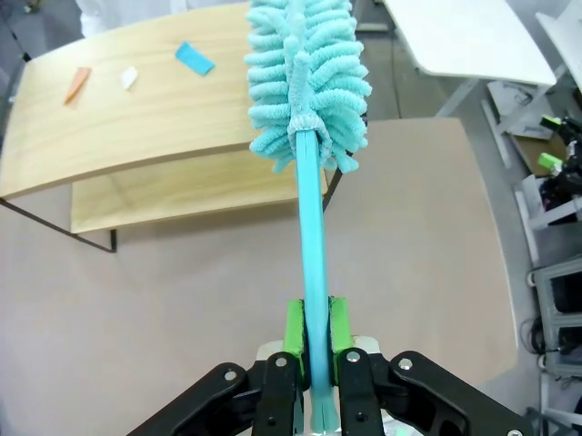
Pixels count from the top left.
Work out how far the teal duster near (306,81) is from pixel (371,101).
Approx. 167.6 cm.
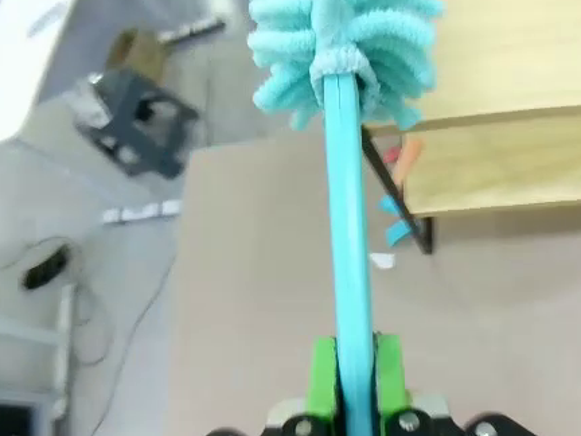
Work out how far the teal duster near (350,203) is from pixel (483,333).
Approx. 49.7 cm.
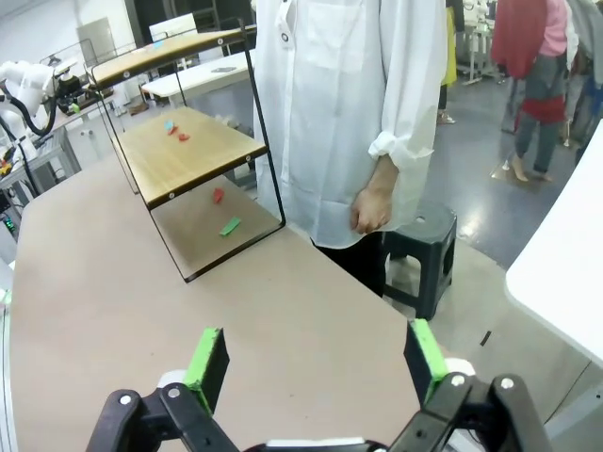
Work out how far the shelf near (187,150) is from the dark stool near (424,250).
Approx. 91.1 cm.
